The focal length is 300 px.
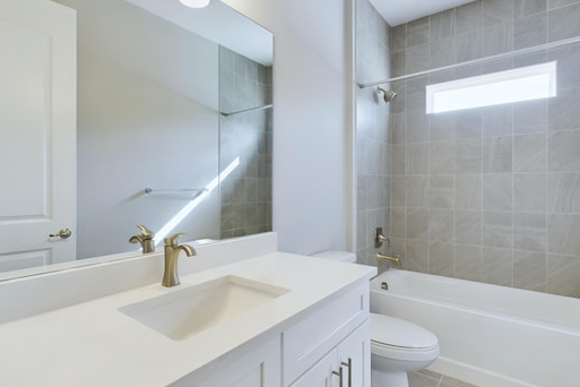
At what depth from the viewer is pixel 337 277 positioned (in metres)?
1.02

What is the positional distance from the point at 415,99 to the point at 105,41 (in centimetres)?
251

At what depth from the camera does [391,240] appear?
9.32 feet

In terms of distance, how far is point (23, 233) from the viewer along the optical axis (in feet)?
2.43

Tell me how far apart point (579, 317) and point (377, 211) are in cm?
145

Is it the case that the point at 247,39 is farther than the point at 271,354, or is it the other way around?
the point at 247,39

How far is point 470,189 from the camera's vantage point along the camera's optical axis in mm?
2510

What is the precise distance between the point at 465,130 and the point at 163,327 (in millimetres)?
2618

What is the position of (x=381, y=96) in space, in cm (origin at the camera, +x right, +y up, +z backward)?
(78, 83, -267)

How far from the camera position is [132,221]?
0.96 m

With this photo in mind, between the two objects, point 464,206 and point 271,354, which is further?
point 464,206

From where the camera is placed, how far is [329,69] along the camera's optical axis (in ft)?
6.73

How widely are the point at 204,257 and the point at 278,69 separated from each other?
1038mm

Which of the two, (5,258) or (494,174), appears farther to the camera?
(494,174)

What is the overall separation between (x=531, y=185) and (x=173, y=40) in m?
2.55

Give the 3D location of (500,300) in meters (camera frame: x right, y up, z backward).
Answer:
(1.58, -0.81, -2.32)

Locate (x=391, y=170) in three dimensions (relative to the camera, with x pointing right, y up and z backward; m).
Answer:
(0.95, 0.21, -2.88)

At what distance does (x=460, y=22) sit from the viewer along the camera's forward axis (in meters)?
2.57

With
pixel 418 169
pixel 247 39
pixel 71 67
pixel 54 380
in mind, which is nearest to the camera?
pixel 54 380

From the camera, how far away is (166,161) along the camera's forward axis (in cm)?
108

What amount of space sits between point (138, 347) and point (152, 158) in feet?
2.16

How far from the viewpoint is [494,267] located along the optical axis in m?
2.40

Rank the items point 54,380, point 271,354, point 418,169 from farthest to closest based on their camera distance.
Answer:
point 418,169 > point 271,354 > point 54,380
